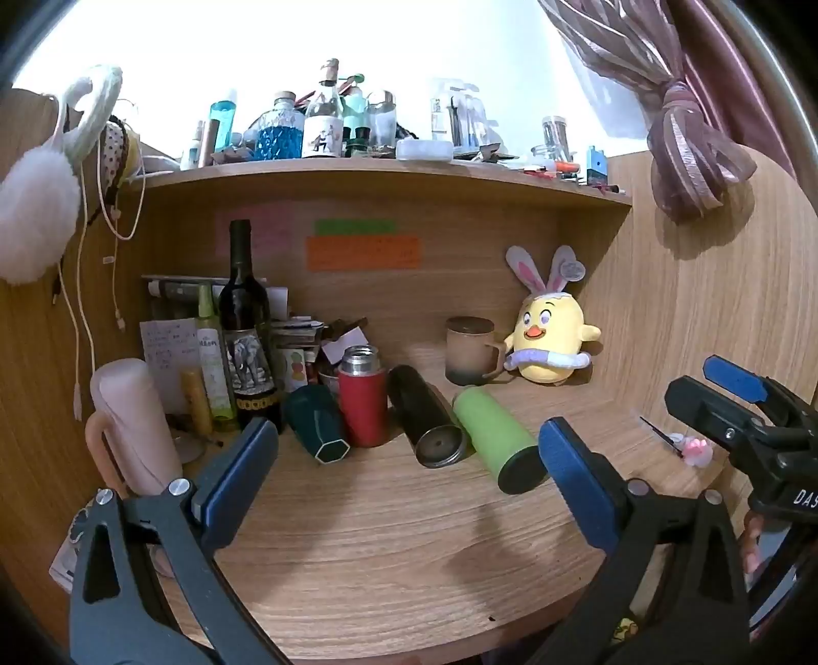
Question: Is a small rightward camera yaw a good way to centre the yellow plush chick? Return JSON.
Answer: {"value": "yes"}

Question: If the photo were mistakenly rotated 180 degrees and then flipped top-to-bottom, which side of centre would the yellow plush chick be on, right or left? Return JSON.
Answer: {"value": "left"}

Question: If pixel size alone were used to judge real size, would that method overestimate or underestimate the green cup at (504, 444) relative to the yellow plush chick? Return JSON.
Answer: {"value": "overestimate"}

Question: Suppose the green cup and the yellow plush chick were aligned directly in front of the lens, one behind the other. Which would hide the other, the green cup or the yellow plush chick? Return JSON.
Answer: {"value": "the green cup"}

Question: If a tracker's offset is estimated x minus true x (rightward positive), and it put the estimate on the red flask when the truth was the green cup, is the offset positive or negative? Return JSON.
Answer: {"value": "negative"}

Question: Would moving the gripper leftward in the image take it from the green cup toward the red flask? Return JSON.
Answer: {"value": "yes"}

